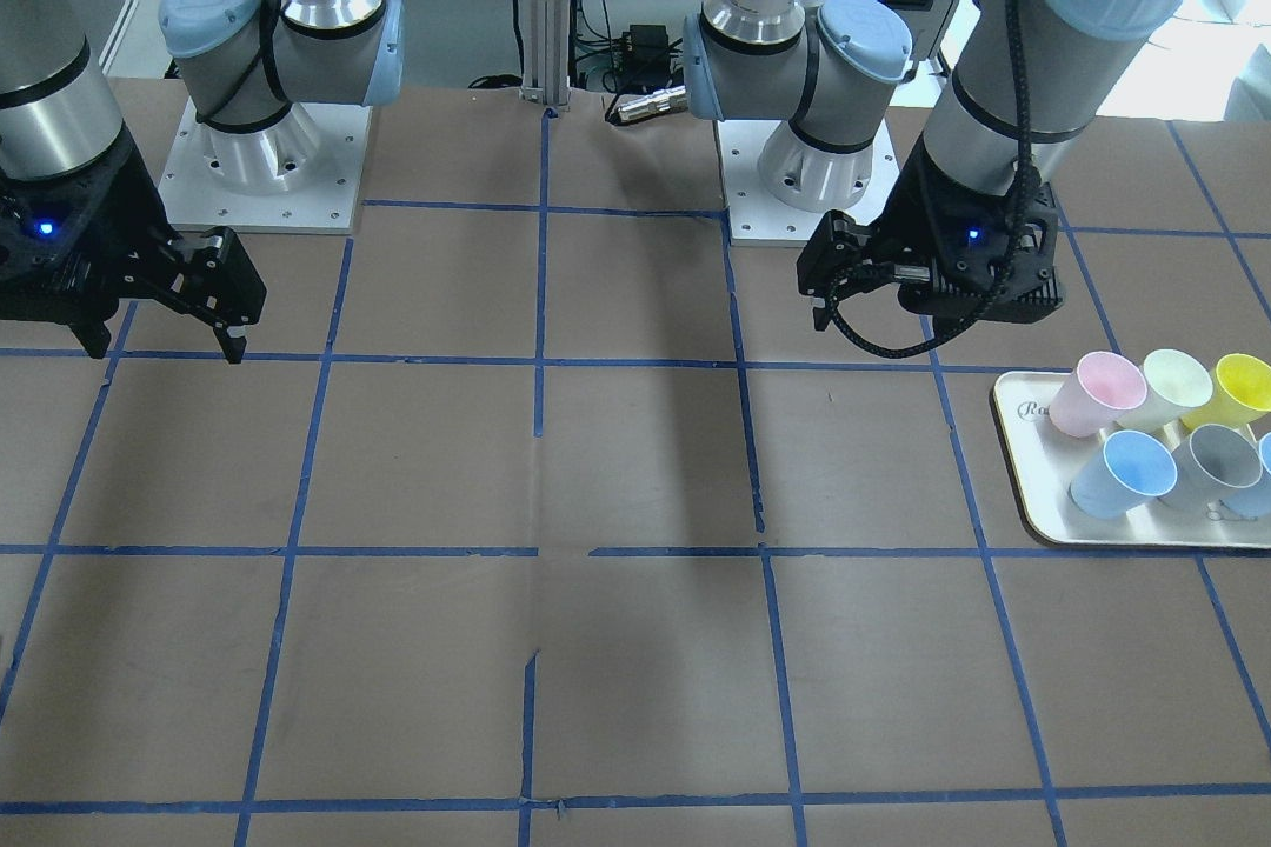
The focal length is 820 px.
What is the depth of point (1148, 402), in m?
0.90
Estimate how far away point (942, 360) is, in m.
1.00
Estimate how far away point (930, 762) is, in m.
0.77
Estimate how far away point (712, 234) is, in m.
1.08
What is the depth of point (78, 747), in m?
0.74
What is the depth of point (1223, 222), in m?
1.15
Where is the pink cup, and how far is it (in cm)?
(1103, 384), 93.4 cm
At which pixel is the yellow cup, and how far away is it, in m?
(1244, 387), 0.934 m
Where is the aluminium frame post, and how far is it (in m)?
(546, 24), 1.090 m
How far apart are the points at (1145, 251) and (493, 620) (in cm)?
98.5
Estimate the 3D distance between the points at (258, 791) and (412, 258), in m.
0.62
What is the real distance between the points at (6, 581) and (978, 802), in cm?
95.3
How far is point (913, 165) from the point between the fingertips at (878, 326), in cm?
15.6
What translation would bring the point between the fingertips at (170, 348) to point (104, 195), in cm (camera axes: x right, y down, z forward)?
3.9, -6.5, -13.9
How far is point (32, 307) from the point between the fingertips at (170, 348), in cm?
16.8
